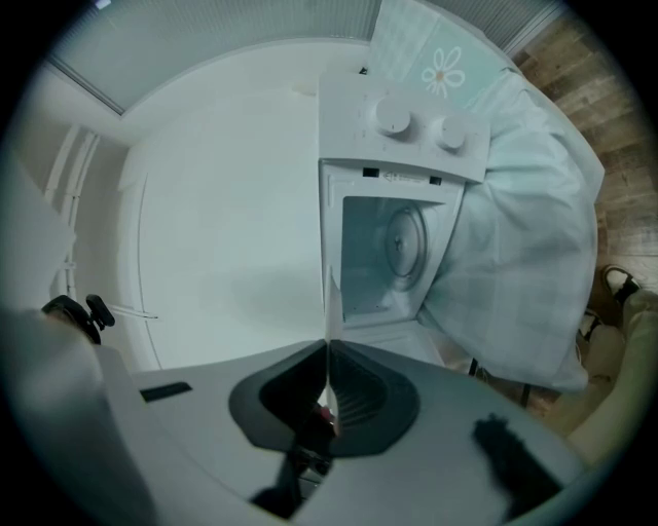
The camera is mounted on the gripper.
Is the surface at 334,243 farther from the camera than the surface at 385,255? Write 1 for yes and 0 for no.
0

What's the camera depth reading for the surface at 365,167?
about 17.6 cm

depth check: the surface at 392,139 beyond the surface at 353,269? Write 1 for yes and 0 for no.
0

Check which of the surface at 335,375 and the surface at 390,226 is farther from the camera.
the surface at 390,226

